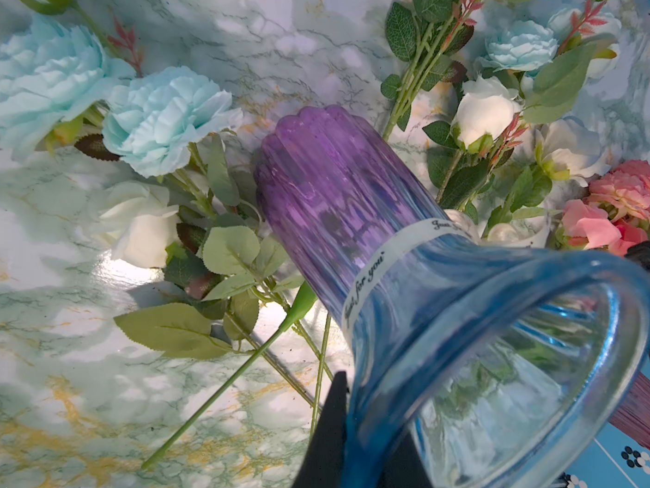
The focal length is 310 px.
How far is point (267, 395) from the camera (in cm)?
32.9
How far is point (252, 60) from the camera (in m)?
0.23
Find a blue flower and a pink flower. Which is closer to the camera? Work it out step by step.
Blue flower: pixel (172, 106), depth: about 17.3 cm
Pink flower: pixel (588, 225), depth: about 39.3 cm
Depths: 17.3 < 39.3
Answer: blue flower
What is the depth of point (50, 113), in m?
0.15
